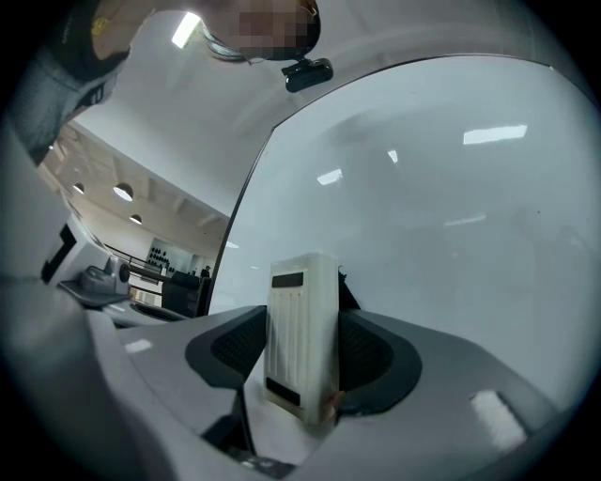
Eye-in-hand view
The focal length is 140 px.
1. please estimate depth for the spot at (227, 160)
2378 mm, roughly.
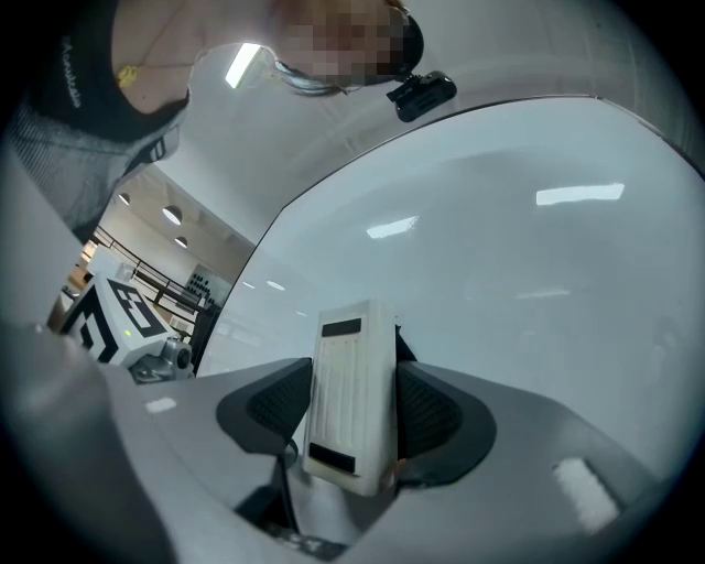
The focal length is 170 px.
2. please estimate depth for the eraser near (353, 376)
84 mm, roughly.
